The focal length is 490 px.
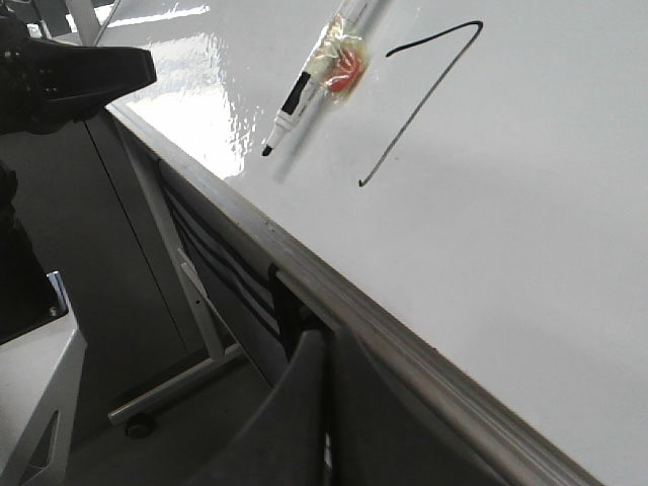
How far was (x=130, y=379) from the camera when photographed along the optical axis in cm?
120.0

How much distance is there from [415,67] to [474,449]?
19.9 cm

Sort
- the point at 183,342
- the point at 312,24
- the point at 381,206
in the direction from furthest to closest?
the point at 183,342 → the point at 312,24 → the point at 381,206

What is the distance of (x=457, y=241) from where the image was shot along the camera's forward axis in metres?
0.226

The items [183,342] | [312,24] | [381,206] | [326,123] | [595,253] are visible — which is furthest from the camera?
[183,342]

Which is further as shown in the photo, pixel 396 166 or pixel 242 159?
pixel 242 159

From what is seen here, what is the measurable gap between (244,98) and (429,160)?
8.39 inches

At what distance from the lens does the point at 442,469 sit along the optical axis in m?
0.062

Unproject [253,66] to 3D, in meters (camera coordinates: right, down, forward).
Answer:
(-0.063, -0.139, 0.418)

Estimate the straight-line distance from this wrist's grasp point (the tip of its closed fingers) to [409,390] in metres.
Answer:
0.109

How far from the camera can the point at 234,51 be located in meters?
0.454

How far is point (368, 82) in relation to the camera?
308 mm

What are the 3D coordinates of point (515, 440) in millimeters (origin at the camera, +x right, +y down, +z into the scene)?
(68, 75, 180)

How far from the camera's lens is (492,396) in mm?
192

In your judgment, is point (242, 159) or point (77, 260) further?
point (77, 260)

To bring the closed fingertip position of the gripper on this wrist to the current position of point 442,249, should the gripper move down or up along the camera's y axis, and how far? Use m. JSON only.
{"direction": "up", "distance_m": 0.024}

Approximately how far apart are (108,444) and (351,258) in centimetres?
122.6

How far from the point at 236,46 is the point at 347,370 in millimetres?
421

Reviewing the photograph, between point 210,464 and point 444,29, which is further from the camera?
point 444,29

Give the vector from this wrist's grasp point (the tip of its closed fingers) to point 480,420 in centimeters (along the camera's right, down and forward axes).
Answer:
(5.7, 4.0, 7.3)

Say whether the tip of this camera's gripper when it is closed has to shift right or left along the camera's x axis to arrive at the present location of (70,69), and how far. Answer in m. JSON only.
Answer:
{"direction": "left", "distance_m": 0.162}

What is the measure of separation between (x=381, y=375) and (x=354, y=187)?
0.657 feet

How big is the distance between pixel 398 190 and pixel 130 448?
4.001 ft

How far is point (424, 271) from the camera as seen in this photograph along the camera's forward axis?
0.232 m

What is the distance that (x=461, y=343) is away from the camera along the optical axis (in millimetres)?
209

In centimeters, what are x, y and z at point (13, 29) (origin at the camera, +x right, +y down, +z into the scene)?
(-19.0, -12.2, 30.1)

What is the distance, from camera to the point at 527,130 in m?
0.221
